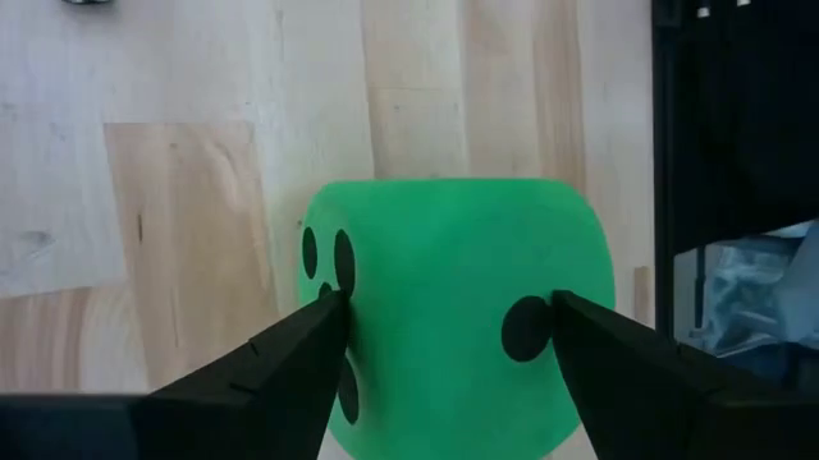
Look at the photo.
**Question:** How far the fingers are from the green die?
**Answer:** ~2.9 centimeters

